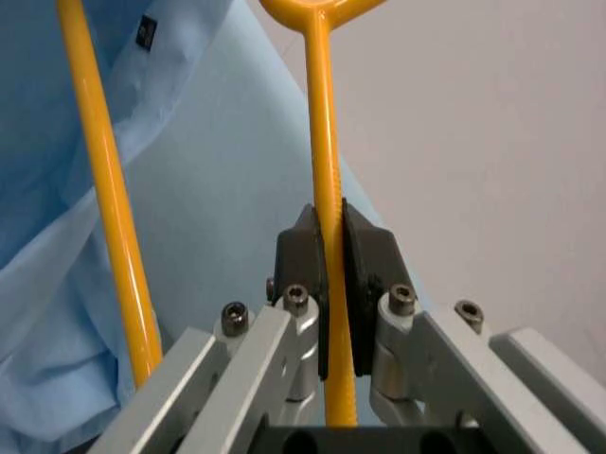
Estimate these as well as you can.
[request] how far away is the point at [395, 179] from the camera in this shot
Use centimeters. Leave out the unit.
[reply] 56.0
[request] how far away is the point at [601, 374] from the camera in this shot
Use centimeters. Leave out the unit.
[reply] 52.7
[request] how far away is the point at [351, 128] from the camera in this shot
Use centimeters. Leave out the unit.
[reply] 56.5
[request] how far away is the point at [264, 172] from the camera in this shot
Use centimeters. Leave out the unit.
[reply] 47.6
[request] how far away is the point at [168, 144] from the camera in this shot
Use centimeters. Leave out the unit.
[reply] 48.5
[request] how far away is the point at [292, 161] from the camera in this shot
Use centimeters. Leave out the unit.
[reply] 47.2
